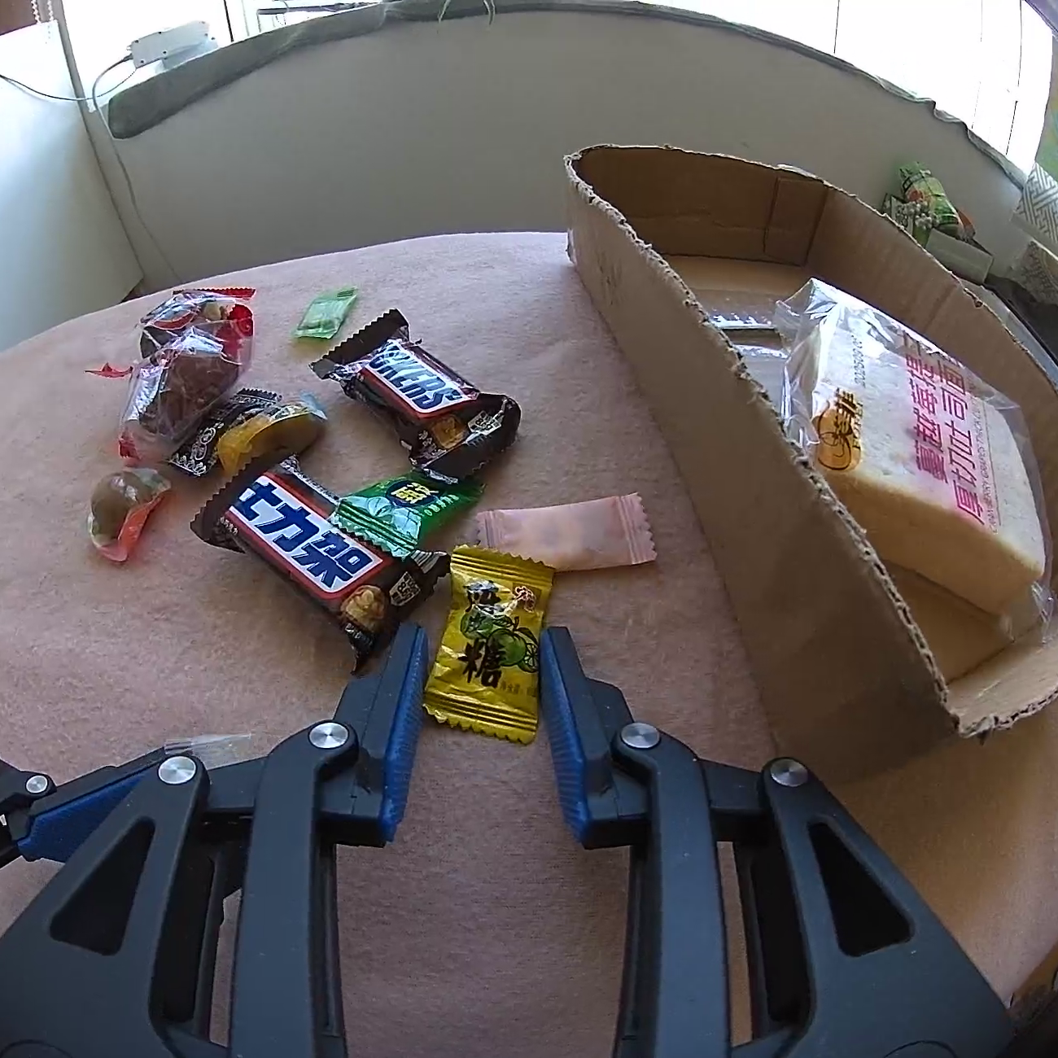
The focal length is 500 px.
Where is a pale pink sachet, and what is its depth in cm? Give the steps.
Pixel: (593, 534)
Edge pixels: (484, 546), (648, 527)
Span in the image = √((648 − 484)² + (546 − 527)²) = 165 px
True span ≈ 4.7 cm
Distance = focal length × true span ÷ span in the image = 500 × 4.7 ÷ 165 = 14.2 cm
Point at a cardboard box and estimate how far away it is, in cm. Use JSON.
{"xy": [855, 692], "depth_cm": 6.6}
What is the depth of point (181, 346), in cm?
16.5
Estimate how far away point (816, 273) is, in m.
0.224
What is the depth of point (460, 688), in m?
0.115
